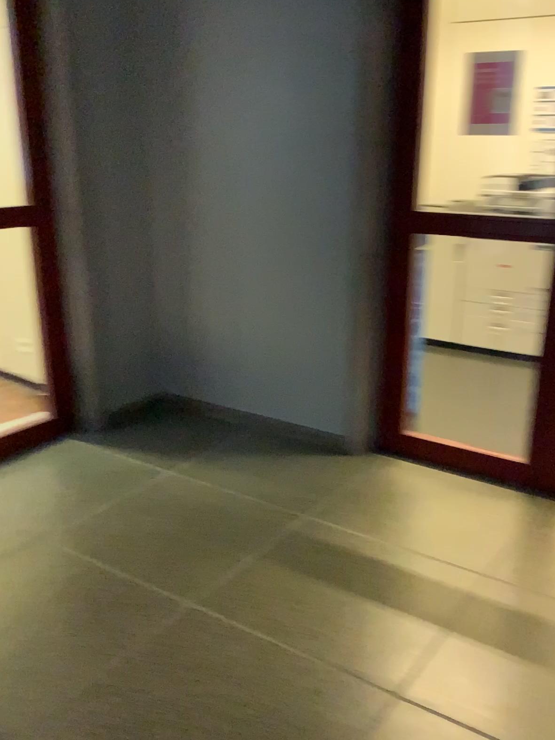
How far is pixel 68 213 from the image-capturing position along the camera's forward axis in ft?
11.2

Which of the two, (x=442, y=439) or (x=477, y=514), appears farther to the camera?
(x=442, y=439)

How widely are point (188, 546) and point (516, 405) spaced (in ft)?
7.10

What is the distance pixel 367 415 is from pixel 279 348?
54cm

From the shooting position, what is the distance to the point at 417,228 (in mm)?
3154

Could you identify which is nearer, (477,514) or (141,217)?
(477,514)

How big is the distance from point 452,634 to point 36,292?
2414 mm

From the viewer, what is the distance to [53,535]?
9.06 feet

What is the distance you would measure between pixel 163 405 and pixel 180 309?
1.72 ft

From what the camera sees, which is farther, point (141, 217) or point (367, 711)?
point (141, 217)

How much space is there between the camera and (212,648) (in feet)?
7.02

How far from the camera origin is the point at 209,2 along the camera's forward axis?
3369 mm

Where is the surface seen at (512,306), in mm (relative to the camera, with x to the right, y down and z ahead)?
(1548, -421, 4900)

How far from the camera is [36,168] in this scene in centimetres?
338

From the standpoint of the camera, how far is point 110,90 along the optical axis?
139 inches

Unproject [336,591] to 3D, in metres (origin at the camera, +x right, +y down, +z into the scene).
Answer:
(0.19, 0.72, 2.41)

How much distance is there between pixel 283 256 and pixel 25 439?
1.47 meters

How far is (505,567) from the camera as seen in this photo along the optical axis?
8.29 ft

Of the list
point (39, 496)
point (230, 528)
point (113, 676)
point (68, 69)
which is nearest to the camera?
point (113, 676)

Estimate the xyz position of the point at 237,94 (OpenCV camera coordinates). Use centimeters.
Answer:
(-18, -124, 340)

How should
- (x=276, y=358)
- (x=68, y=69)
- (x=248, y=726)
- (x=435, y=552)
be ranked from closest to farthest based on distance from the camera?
(x=248, y=726) < (x=435, y=552) < (x=68, y=69) < (x=276, y=358)

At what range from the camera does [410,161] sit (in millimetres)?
3124

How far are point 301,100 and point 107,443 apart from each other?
178 centimetres
